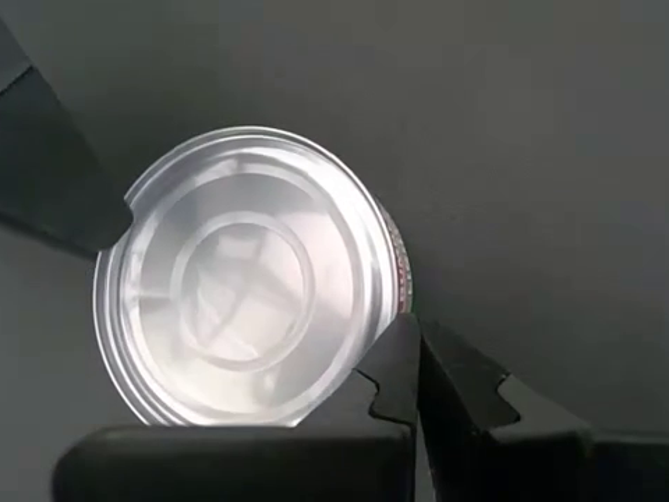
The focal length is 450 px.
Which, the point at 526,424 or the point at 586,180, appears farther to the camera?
the point at 586,180

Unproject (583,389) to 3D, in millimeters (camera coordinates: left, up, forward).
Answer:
(-70, -39, 121)

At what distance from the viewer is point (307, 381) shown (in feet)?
0.362

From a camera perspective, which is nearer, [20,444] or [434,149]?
[434,149]

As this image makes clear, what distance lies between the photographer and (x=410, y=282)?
13.4 centimetres

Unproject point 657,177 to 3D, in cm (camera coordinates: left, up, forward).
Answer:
(-9.1, 2.1, 11.9)

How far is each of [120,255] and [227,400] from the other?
0.160 feet

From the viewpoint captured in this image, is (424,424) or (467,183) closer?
(424,424)

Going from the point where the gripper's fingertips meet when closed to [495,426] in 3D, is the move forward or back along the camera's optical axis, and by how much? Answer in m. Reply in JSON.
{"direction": "back", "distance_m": 0.050}

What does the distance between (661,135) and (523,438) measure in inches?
4.41

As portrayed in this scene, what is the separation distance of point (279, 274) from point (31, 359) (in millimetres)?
125

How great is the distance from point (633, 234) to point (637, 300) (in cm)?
1.8

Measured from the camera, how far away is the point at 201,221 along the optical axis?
0.124 meters

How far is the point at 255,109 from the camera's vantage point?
0.525ft

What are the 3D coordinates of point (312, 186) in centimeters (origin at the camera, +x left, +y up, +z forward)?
(0.5, 1.6, 11.4)

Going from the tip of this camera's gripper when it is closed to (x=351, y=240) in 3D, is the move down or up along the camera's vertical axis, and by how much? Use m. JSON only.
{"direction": "up", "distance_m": 0.022}

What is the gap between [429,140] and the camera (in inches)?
5.53

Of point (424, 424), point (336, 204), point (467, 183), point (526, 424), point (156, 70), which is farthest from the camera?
point (156, 70)

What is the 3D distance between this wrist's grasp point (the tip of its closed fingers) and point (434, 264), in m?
0.035

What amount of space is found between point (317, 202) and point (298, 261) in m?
0.015

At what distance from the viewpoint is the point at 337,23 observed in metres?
0.153

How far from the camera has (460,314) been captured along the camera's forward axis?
0.134 meters

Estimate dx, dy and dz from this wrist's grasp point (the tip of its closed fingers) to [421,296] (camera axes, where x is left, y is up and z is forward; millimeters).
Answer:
(-7, 5, 30)

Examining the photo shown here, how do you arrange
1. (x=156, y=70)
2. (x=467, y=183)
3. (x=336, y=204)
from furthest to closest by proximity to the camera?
(x=156, y=70) → (x=467, y=183) → (x=336, y=204)

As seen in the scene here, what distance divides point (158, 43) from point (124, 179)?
0.171 feet

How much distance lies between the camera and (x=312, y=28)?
15.6 cm

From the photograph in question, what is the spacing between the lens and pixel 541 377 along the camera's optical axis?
125mm
